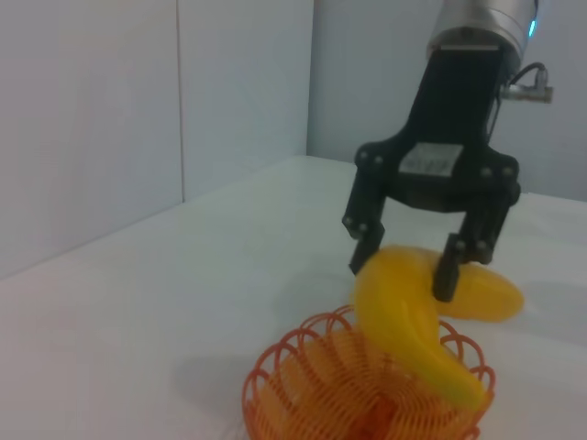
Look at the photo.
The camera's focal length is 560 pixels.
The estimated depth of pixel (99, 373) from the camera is 41.9 cm.
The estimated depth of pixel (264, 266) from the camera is 59.8 cm.
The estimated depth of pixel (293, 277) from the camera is 57.6 cm.
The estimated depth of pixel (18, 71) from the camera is 49.9 cm.
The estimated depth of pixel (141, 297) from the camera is 52.5 cm.
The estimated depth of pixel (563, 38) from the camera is 83.9 cm.
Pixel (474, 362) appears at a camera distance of 44.9 cm.
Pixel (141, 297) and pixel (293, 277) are 15.2 cm apart.
